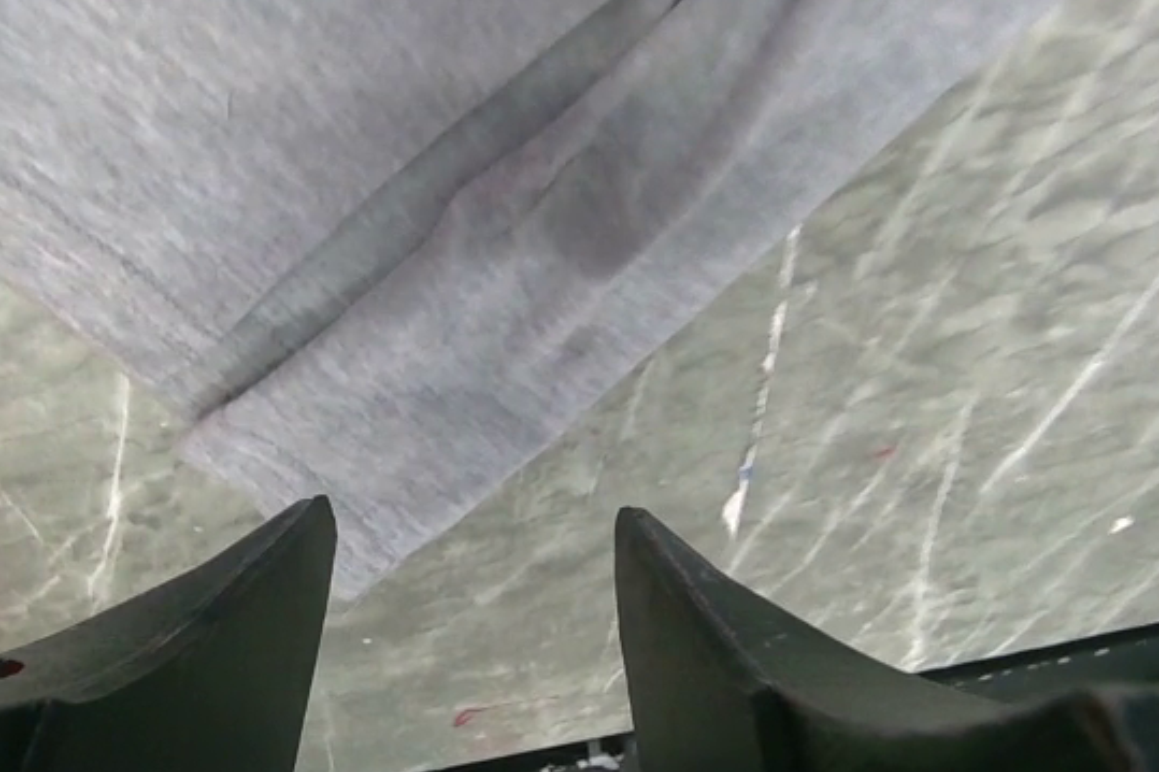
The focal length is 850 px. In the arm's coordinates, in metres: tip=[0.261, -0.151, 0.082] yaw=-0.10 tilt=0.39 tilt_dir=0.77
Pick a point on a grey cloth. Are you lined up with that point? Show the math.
Grey cloth: pixel (381, 173)
Spot straight below the gripper: (407, 329)
Gap right in the image ≈ -0.003 m
Gap up in the image ≈ 0.040 m
Image right, in the arm's axes = (cos(yaw), sin(yaw)) = (cos(-0.10), sin(-0.10)) = (0.995, -0.100)
Image up, in the arm's axes = (-sin(yaw), cos(yaw)) = (0.100, 0.995)
Move = gap right × image right + gap up × image up = -0.003 × (0.995, -0.100) + 0.040 × (0.100, 0.995) = (0.001, 0.040) m
Goal = tip + move = (0.261, -0.151) + (0.001, 0.040) = (0.262, -0.111) m
Distance to move = √(0.001² + 0.040²) = 0.040 m
Lined up (within 0.02 m)? 0.040 ≥ 0.02, so no
